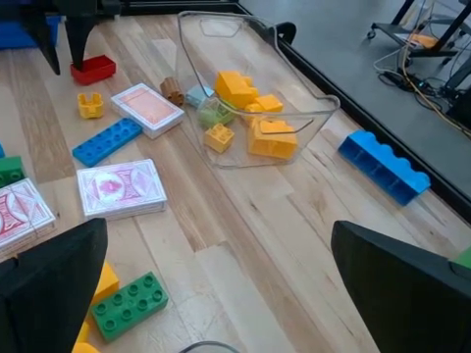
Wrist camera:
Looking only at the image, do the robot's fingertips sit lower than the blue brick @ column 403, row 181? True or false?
true
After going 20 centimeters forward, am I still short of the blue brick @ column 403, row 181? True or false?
true
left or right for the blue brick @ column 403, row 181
right
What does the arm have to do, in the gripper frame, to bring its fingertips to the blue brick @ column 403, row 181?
right: 29.0 centimeters, down: 10.9 centimeters and forward: 32.5 centimeters
